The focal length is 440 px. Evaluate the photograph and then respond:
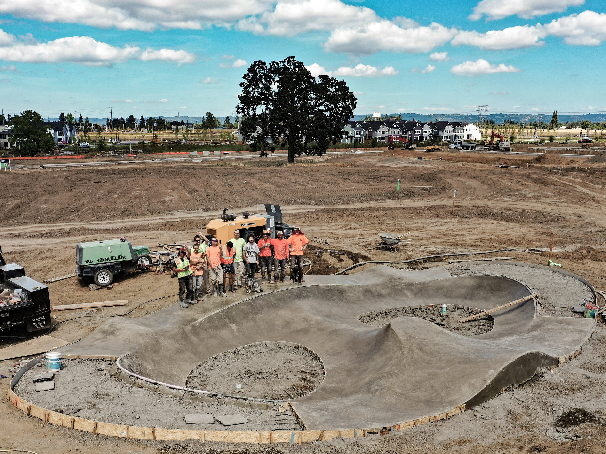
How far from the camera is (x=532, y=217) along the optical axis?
1194 inches

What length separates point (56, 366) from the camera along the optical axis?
10.2 meters

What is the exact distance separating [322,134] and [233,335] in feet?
150

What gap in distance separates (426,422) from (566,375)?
4253 mm

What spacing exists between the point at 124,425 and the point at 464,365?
7.11 m

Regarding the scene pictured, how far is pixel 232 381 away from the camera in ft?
36.2

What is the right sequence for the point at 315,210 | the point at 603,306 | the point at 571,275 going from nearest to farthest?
1. the point at 603,306
2. the point at 571,275
3. the point at 315,210

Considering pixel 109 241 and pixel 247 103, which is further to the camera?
pixel 247 103

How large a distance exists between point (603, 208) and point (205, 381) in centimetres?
3322

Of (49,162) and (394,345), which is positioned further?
(49,162)

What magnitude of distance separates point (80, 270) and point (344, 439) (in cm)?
1325

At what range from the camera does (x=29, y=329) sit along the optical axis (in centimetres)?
1291

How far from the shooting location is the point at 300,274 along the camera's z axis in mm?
16172

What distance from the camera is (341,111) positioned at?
58500 millimetres

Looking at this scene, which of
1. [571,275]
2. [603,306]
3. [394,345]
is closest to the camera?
[394,345]

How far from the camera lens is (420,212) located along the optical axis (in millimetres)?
31875

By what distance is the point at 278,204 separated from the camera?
1362 inches

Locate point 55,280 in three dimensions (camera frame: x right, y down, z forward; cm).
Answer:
(-1023, 219, 1828)

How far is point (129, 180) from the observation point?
41.5 m

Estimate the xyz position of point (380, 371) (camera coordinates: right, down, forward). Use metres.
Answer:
(1.88, 3.49, 10.70)

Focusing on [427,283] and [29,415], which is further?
[427,283]

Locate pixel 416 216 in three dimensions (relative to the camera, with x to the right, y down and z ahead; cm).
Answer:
(792, -73, 3086)

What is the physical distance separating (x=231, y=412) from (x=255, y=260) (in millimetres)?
7358
